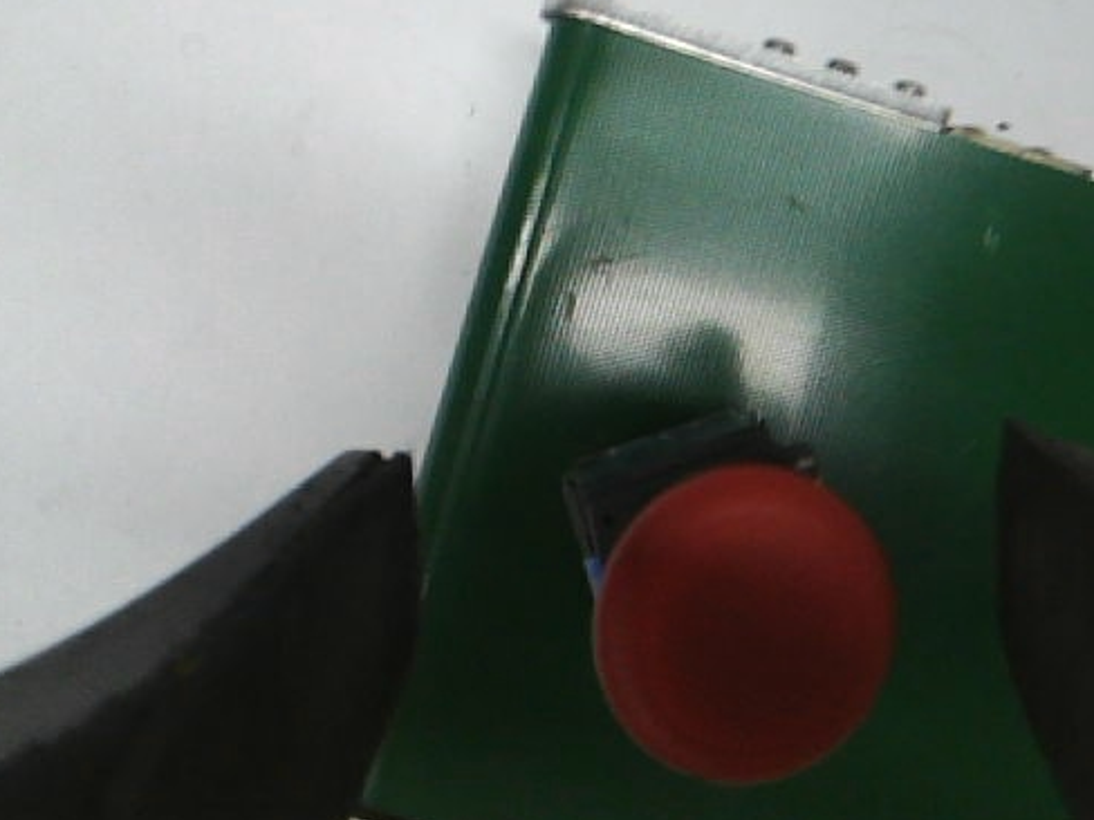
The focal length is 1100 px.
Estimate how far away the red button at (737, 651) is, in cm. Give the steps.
Real size ≈ 3.6 cm
Edges: (704, 778), (786, 471)
Size in the image = √((786 - 704)² + (778 - 471)²) = 318 px
Depth = focal length × real size / size in the image = 1100 × 3.6 / 318 = 12.5 cm
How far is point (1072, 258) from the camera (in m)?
0.22
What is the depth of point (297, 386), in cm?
26.6
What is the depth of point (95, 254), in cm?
25.9
